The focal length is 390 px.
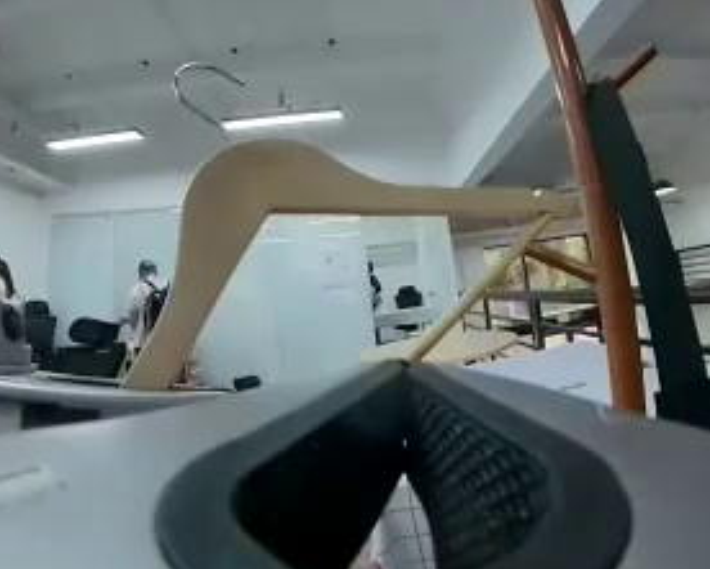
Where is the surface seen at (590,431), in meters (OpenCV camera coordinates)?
(0.044, 0.031, 0.069)

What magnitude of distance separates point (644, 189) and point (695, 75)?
567.1 centimetres

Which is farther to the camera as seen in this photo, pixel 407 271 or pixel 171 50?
pixel 407 271

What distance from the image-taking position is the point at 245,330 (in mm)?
4671

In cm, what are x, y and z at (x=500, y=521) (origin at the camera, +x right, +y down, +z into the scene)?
(2.8, 5.1, 7.6)

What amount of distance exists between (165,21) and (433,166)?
3313mm

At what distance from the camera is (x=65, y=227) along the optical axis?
190.26 inches

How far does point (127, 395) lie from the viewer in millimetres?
148

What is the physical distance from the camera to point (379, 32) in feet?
10.830

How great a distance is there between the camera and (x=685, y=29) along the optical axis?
8.695ft

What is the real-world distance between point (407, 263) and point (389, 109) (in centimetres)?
201.2

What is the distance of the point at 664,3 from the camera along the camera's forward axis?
7.739ft

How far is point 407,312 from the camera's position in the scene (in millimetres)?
5044

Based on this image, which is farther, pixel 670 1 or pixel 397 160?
pixel 397 160

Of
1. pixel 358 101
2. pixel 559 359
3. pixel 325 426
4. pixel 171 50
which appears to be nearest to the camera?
pixel 325 426

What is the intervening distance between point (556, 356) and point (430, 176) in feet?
10.488

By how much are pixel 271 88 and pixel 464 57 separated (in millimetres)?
2459

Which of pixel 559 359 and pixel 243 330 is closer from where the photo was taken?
pixel 559 359

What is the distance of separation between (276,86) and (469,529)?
485.8 centimetres

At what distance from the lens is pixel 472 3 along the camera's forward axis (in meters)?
2.422

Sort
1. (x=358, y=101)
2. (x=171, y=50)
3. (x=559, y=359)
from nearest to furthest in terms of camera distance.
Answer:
(x=559, y=359), (x=171, y=50), (x=358, y=101)

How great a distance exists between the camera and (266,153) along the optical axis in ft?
0.675

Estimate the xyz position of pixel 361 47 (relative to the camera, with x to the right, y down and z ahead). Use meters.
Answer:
(0.009, -2.463, 3.556)
